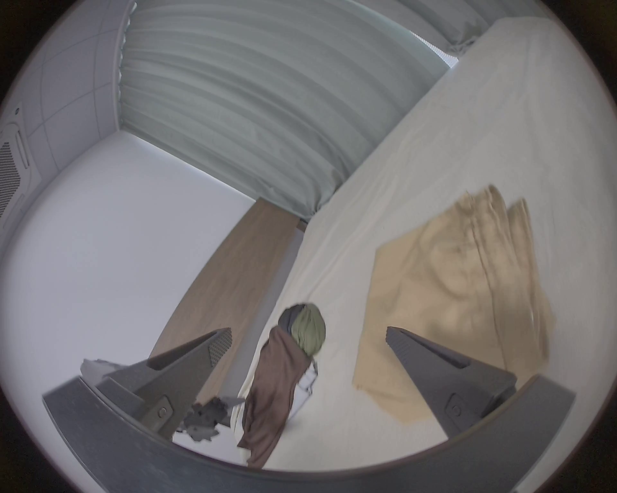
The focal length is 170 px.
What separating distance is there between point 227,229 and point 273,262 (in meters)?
0.415

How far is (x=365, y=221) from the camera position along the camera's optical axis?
497 mm

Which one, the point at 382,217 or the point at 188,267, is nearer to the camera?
the point at 382,217

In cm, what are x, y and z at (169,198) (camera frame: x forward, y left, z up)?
(101.5, 105.5, 37.1)

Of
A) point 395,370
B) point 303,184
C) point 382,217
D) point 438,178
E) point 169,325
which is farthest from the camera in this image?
point 303,184

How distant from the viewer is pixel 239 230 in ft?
3.667

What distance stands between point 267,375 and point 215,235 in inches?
37.98

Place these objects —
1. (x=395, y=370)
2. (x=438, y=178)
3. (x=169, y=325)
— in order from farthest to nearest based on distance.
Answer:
(x=169, y=325) → (x=438, y=178) → (x=395, y=370)

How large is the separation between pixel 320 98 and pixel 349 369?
114.5 cm

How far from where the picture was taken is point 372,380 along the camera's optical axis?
0.172 metres

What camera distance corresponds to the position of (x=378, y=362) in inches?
7.20

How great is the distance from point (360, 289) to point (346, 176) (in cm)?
90.5

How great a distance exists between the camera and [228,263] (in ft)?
3.194

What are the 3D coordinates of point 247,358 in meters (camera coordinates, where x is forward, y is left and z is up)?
(0.747, 0.315, -0.588)

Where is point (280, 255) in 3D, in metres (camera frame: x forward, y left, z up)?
(1.157, 0.190, -0.055)

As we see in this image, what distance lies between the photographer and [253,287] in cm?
96.5

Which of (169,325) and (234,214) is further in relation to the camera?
(234,214)

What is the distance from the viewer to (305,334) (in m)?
0.389

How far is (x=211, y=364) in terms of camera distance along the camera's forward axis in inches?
2.65

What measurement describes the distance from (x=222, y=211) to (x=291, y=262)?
2.179ft

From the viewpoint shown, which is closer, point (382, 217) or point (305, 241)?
point (382, 217)

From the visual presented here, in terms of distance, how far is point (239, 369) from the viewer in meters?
0.700

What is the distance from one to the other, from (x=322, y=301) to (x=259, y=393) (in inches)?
13.08
